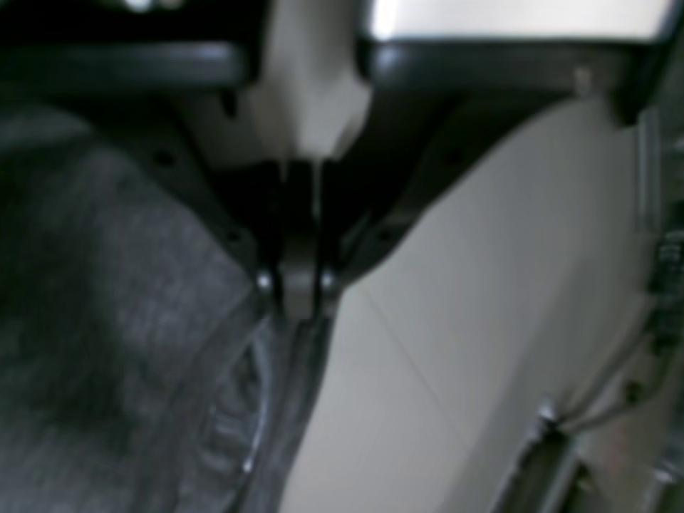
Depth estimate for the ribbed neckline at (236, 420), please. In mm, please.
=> approx. 174 millimeters
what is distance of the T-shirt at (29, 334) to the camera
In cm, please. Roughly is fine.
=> approx. 12 centimeters
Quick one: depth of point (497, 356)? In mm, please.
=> approx. 354 millimeters
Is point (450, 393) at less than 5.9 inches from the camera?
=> no
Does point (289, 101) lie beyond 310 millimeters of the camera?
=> no
